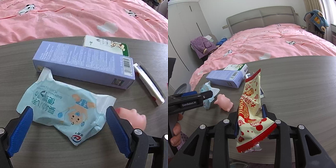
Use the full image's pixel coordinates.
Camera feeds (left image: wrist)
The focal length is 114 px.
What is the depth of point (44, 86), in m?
0.132
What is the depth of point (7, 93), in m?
0.160
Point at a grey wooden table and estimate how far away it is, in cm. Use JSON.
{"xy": [87, 158], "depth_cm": 11.7}
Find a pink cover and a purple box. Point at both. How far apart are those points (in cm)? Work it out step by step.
Pink cover: at (59, 11), depth ≈ 43.5 cm
Purple box: at (84, 64), depth ≈ 15.0 cm
Difference across the image ≈ 29.8 cm
Depth difference = 43.5 - 15.0 = 28.5 cm
Total distance = √(difference across the image² + depth difference²) = √(29.8² + 28.5²) = 41.2 cm
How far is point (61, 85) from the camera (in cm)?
12.7
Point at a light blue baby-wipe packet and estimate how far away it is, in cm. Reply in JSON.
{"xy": [63, 104], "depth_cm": 12.4}
